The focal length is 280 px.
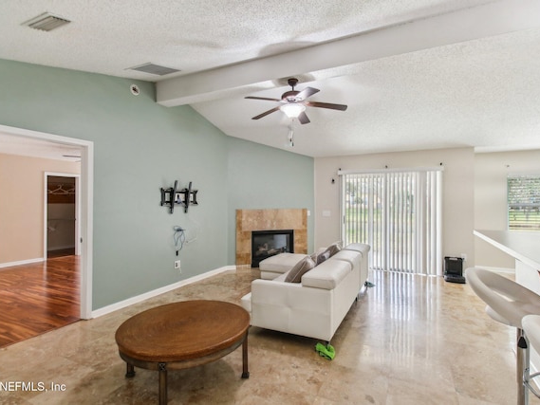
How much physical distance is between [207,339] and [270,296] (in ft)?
3.00

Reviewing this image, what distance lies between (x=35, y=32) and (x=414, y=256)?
238 inches

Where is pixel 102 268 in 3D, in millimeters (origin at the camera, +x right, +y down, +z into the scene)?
(-1974, 779, 3304)

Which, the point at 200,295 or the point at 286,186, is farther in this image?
the point at 286,186

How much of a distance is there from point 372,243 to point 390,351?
3404 millimetres

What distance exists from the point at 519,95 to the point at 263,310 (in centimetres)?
352

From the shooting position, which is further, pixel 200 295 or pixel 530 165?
pixel 530 165

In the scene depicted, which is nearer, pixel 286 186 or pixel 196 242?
pixel 196 242

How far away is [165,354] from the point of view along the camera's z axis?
168 centimetres

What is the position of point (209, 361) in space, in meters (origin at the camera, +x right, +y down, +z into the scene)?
(-0.38, 0.99, 1.76)

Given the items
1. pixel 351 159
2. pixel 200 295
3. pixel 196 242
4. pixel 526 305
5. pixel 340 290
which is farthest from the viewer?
pixel 351 159

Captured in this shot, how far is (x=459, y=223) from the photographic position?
17.0 feet

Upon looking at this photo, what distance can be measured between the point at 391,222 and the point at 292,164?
90.6 inches

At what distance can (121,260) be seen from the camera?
3.53 metres

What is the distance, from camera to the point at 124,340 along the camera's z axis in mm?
1834

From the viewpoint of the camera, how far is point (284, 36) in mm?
2475

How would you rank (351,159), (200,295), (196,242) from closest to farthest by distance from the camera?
(200,295), (196,242), (351,159)

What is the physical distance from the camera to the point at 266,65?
9.65 ft

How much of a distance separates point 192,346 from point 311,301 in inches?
44.3

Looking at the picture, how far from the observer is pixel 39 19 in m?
2.04

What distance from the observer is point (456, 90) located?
121 inches

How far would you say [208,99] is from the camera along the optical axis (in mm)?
3604

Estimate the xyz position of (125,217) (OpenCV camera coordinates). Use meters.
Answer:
(-1.83, 0.19, 3.57)
